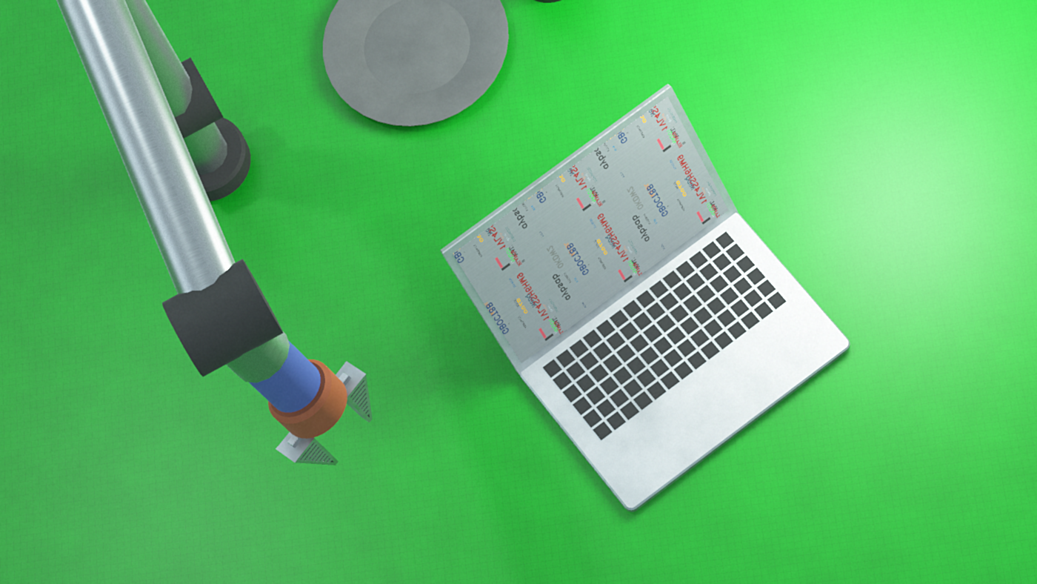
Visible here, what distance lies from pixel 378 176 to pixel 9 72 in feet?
1.62

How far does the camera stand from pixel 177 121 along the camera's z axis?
2.80 meters

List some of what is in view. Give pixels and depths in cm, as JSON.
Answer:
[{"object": "laptop", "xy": [642, 302], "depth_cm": 282.8}]

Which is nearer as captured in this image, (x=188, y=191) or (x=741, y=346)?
(x=188, y=191)

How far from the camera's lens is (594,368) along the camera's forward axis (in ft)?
9.21

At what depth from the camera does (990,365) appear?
2760mm

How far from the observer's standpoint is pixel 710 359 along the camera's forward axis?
2.79 metres

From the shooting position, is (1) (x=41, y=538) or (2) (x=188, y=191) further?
(1) (x=41, y=538)

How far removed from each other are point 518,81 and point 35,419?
0.69m

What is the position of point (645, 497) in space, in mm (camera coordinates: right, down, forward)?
(140, 227, 2745)

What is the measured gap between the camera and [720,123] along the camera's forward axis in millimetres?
2911

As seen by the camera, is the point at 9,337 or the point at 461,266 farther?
the point at 9,337

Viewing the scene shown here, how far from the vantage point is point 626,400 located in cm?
278.8

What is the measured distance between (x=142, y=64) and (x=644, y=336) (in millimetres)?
748

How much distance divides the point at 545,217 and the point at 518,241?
0.04 meters

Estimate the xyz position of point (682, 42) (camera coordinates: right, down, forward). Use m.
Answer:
(0.195, -0.296, 2.956)

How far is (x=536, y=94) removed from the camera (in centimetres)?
295.7

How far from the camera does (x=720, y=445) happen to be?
2.76m
